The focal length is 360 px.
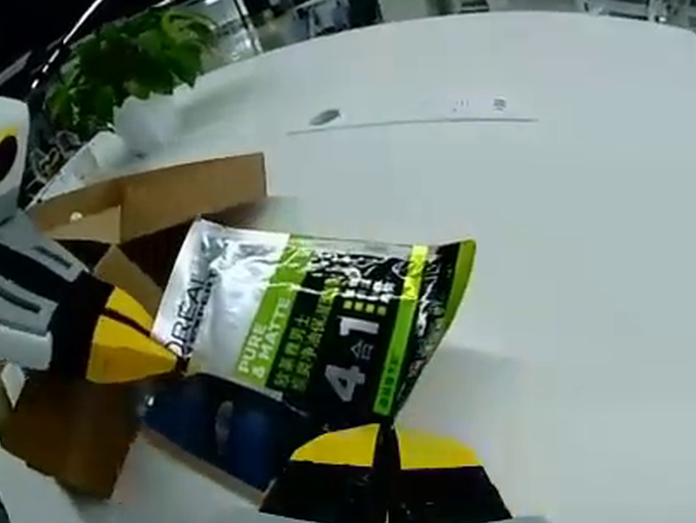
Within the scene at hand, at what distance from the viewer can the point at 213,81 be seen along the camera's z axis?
97.2 cm

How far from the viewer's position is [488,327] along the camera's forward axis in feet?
0.59

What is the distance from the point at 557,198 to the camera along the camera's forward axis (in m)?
0.22

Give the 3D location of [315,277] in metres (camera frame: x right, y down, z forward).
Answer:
(-0.015, 0.007, 0.164)

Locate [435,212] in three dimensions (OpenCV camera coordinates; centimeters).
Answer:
(6.2, -3.5, 25.2)

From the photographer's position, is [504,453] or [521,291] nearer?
[504,453]

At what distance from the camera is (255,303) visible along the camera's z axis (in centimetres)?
16.8

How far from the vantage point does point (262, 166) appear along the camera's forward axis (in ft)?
1.01

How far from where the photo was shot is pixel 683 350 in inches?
4.83

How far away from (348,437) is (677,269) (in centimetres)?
20.9

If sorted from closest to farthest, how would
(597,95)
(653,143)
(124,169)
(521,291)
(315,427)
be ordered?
(315,427) → (521,291) → (653,143) → (597,95) → (124,169)

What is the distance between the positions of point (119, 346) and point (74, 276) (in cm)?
5.0

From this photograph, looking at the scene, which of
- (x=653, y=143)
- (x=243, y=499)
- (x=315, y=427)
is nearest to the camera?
(x=315, y=427)

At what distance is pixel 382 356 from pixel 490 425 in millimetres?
64

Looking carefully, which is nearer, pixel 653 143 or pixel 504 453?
pixel 504 453

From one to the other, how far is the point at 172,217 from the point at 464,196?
207 mm

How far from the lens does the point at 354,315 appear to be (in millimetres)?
148

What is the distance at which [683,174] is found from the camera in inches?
7.57

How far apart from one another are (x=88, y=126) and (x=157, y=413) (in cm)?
70.1

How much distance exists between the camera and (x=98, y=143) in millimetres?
1134

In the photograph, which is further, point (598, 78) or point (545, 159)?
point (598, 78)

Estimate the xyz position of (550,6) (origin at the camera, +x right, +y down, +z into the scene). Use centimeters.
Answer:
(101.6, -133.8, 132.1)

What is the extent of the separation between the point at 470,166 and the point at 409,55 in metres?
0.37
